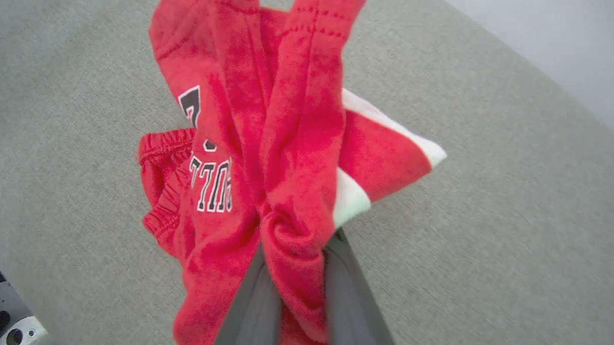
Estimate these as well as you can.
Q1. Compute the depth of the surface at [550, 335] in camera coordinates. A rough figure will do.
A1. The camera is 7 inches from the surface at [550, 335].

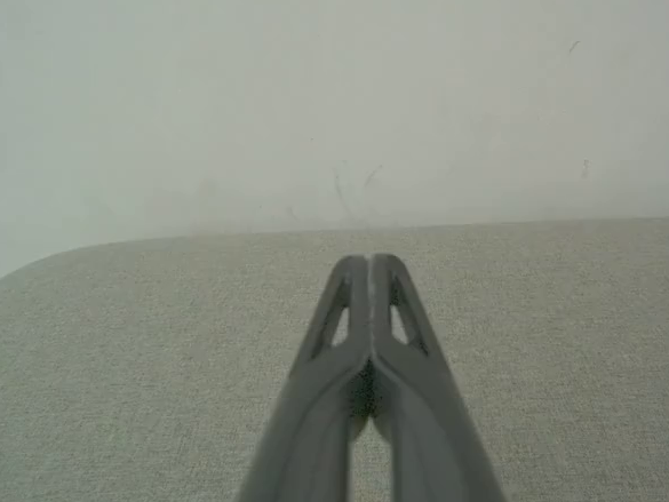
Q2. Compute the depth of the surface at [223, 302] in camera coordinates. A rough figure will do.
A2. The camera is 16 inches from the surface at [223, 302].

